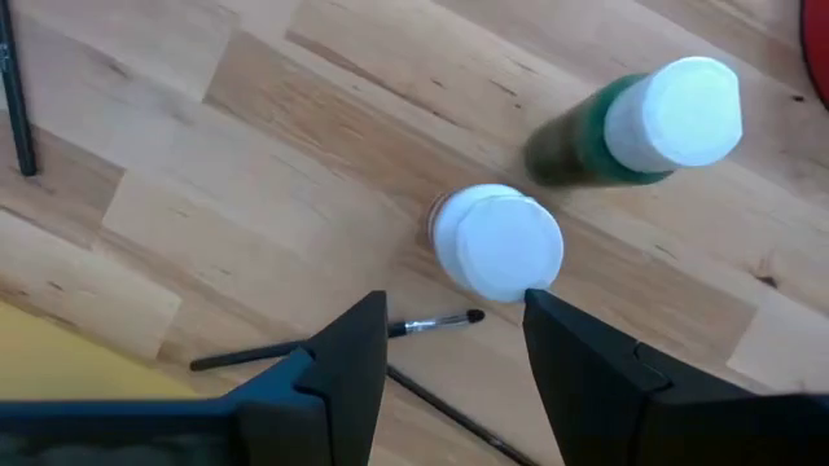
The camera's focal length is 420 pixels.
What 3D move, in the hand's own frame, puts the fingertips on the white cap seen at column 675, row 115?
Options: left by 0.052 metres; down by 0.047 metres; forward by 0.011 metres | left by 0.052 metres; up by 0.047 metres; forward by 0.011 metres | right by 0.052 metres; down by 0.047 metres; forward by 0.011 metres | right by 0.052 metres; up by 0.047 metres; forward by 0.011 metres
right by 0.052 metres; up by 0.047 metres; forward by 0.011 metres
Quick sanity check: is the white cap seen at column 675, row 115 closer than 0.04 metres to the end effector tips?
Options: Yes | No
No
